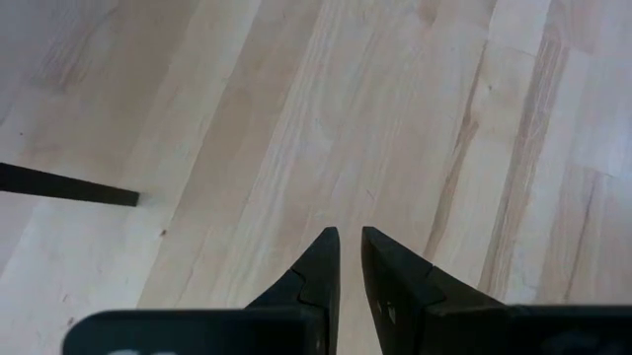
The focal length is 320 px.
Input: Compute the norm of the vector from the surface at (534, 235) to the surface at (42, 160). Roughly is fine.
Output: About 38 cm
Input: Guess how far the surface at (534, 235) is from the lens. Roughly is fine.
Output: About 25 cm
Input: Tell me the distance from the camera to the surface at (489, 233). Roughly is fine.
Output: About 25 cm
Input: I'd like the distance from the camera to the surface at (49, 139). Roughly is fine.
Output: About 23 cm
